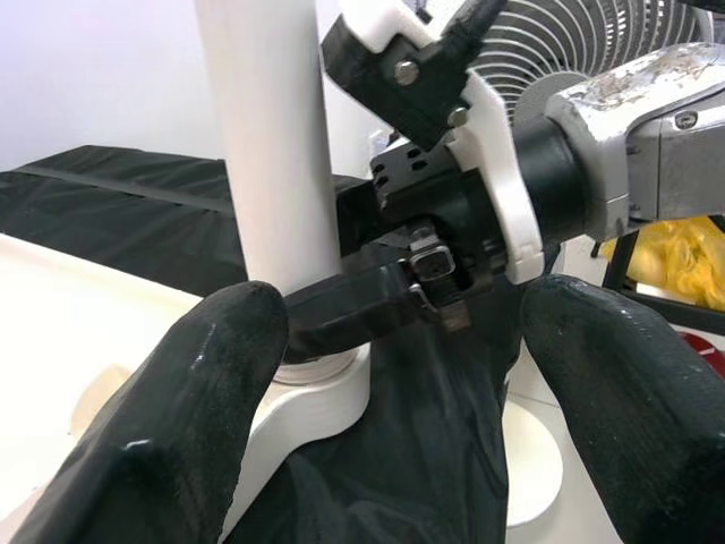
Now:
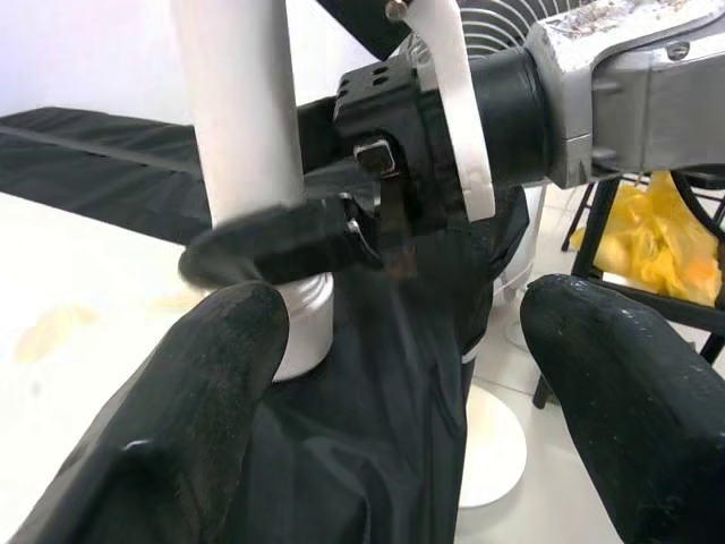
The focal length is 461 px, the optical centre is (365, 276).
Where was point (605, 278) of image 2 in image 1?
[639, 289]
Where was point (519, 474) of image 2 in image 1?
[557, 490]
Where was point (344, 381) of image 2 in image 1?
[385, 438]
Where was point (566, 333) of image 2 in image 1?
on the gripper
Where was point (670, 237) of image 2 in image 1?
[707, 246]
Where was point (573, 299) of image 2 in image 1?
on the gripper
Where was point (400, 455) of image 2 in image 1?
[444, 519]
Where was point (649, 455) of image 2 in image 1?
on the gripper
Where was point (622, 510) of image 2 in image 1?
on the gripper
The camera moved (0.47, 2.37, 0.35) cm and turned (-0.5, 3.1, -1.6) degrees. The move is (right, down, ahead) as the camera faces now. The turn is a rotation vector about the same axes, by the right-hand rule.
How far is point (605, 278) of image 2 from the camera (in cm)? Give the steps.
Same point in image 1: (639, 289)
Lens distortion: small
With the camera's turn undone = (639, 289) rotated by (0.5, -3.1, 1.6) degrees = (606, 292)
Shift in y = 292 − 278 = 14 px
Pixels from centre = 292 − 276 = 16 px
Depth = (focal length × move down − pixels from centre × move ahead) / shift = (461 × 2.37 − 16 × 0.35) / 14 = (1092.57 − 5.6) / 14 = 1086.97 / 14 = 77.6 cm
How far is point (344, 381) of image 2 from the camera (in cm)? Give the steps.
Same point in image 1: (385, 438)
Lens distortion: small
With the camera's turn undone = (385, 438) rotated by (0.5, -3.1, 1.6) degrees = (356, 434)
Shift in y = 434 − 381 = 53 px
Pixels from centre = 434 − 276 = 158 px
Depth = (focal length × move down − pixels from centre × move ahead) / shift = (461 × 2.37 − 158 × 0.35) / 53 = (1092.57 − 55.3) / 53 = 1037.27 / 53 = 19.6 cm
